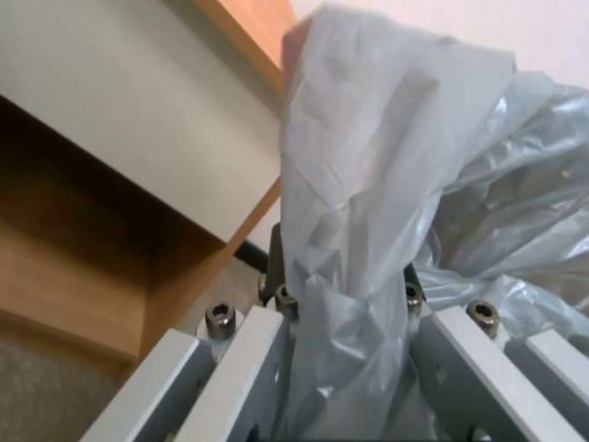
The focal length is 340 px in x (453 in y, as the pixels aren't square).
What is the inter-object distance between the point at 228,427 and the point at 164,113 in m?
0.273

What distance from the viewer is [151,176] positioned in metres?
0.329

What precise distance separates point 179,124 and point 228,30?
8.7 cm

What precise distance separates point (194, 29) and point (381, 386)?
0.815 ft

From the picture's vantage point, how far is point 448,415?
85 mm

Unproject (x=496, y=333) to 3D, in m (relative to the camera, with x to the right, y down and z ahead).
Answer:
(0.054, 0.022, 0.090)

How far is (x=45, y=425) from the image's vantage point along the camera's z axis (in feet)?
1.445

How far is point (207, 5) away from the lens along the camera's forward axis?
0.240m

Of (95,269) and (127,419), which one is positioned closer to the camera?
(127,419)

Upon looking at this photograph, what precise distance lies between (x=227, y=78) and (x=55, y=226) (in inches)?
14.71

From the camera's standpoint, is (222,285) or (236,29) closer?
(236,29)

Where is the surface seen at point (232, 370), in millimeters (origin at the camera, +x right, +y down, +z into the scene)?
(-14, 25, 77)

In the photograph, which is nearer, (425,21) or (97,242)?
(97,242)

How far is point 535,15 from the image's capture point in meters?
0.673

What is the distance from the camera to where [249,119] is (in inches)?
12.39

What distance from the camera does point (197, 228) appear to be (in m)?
0.499

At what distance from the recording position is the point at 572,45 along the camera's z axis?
0.722 metres
